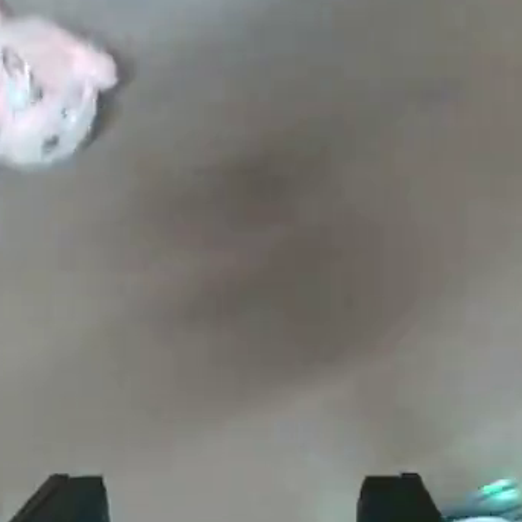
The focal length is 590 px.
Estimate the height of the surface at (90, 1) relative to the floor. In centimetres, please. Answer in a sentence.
It's 0.0 centimetres up.

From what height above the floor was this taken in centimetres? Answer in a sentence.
It's 40.4 centimetres up.

